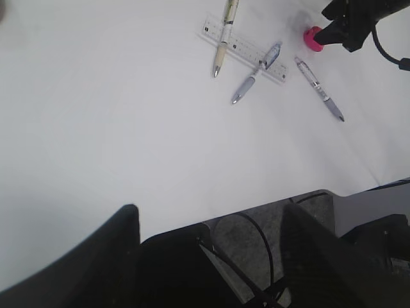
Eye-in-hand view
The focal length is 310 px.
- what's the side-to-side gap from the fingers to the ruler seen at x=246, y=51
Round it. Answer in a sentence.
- Relative to the jaws, the side-to-side position of the ruler seen at x=246, y=51 is 6 cm to the right.
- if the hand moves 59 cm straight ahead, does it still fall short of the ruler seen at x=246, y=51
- No.
